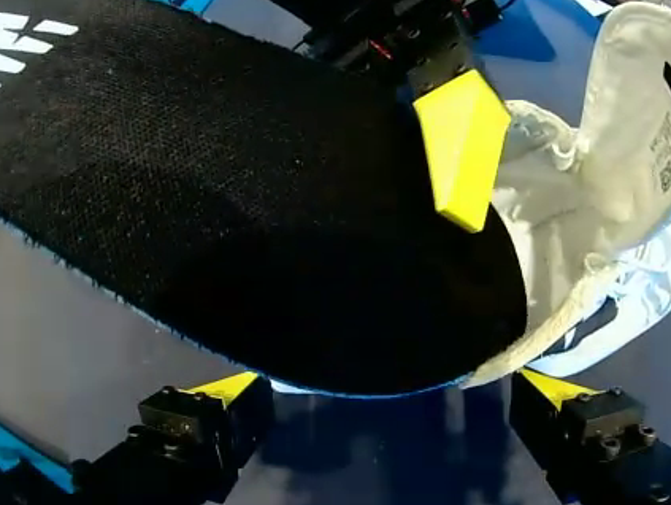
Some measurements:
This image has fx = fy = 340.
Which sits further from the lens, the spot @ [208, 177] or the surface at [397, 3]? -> surface at [397, 3]
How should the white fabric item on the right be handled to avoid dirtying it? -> With clean grippers
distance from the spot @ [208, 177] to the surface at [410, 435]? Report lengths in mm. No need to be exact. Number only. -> 160
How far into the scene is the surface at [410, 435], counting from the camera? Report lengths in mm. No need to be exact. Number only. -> 153
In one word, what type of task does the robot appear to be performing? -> Manipulation
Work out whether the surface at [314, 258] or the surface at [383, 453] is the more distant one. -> surface at [383, 453]
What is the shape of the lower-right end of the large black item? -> Rounded
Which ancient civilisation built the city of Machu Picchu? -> The Inca civilisation
